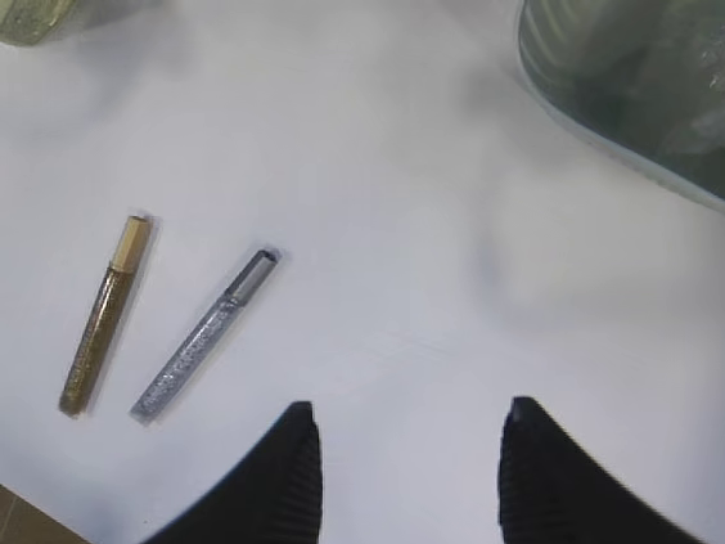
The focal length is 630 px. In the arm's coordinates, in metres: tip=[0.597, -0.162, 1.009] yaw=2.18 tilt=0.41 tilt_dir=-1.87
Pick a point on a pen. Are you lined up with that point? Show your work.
Pen: at (223, 314)
Spot straight below the gripper: (504, 290)
Gap right in the image ≈ -0.158 m
Gap up in the image ≈ -0.017 m
Image right, in the arm's axes = (cos(yaw), sin(yaw)) = (cos(2.18), sin(2.18)) = (-0.572, 0.820)
Image up, in the arm's axes = (-sin(yaw), cos(yaw)) = (-0.820, -0.572)
Move = gap right × image right + gap up × image up = -0.158 × (-0.572, 0.820) + (-0.017) × (-0.820, -0.572) = (0.104, -0.120) m
Target = tip + move = (0.597, -0.162) + (0.104, -0.120) = (0.701, -0.282) m
Length of the move = √(0.104² + (-0.120)²) = 0.159 m
Lined up (within 0.02 m)? 0.159 ≥ 0.02, so no
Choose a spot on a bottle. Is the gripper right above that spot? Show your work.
Bottle: at (26, 19)
Spot straight below the gripper: (504, 290)
Gap right in the image ≈ -0.275 m
Gap up in the image ≈ 0.151 m
Image right, in the arm's axes = (cos(yaw), sin(yaw)) = (cos(2.18), sin(2.18)) = (-0.572, 0.820)
Image up, in the arm's axes = (-sin(yaw), cos(yaw)) = (-0.820, -0.572)
Move = gap right × image right + gap up × image up = -0.275 × (-0.572, 0.820) + 0.151 × (-0.820, -0.572) = (0.033, -0.312) m
Target = tip + move = (0.597, -0.162) + (0.033, -0.312) = (0.630, -0.474) m
Length of the move = √(0.033² + (-0.312)²) = 0.314 m
Lined up (within 0.02 m)? 0.314 ≥ 0.02, so no
